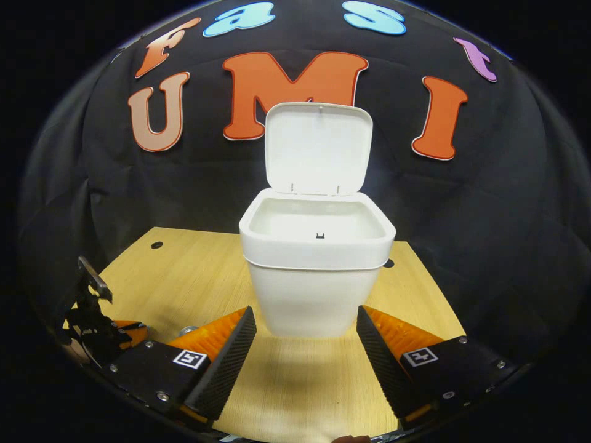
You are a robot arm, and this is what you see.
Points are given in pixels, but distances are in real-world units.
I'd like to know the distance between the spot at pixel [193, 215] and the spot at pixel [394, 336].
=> 75.0 cm
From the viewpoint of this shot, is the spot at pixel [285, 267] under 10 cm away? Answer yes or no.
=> no
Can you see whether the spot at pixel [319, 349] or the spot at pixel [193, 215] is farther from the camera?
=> the spot at pixel [193, 215]
